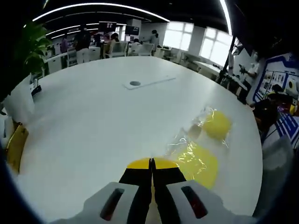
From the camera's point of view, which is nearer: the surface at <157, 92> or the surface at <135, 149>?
surface at <135, 149>

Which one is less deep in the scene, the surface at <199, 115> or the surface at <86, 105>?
surface at <86, 105>

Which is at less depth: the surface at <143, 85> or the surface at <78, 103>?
surface at <78, 103>

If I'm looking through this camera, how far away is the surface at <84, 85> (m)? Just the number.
0.314

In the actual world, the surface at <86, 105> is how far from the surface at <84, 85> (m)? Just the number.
0.142

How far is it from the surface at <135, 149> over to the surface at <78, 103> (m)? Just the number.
0.218

